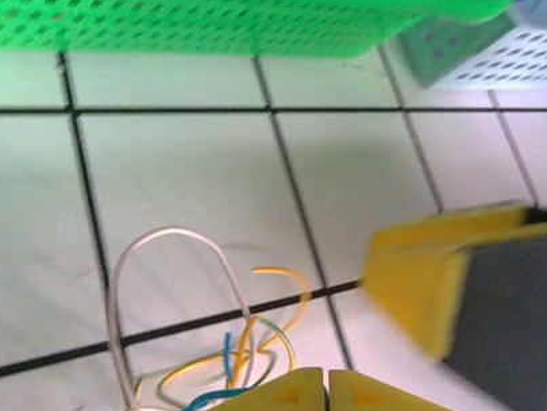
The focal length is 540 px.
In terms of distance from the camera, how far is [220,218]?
0.25m

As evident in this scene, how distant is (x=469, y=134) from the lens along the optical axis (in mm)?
360

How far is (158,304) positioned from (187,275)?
0.02 m

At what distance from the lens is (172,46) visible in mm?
244

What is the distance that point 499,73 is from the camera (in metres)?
0.35

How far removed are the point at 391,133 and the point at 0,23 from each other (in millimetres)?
213

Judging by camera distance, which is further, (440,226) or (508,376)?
(440,226)

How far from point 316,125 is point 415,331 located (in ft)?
0.54

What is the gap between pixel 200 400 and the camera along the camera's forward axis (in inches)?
8.21

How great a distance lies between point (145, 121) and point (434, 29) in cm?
19.6

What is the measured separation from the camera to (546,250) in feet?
0.44

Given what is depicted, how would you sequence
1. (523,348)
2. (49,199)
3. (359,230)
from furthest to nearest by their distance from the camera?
1. (359,230)
2. (49,199)
3. (523,348)

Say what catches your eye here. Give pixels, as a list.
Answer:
- cables (208, 337)

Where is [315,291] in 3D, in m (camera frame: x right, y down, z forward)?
(0.020, 0.041, 0.257)

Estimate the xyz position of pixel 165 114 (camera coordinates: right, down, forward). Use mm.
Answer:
(-50, -43, 254)

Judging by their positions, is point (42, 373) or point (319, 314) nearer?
point (42, 373)

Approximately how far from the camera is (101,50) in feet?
0.78

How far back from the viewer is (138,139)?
243 mm
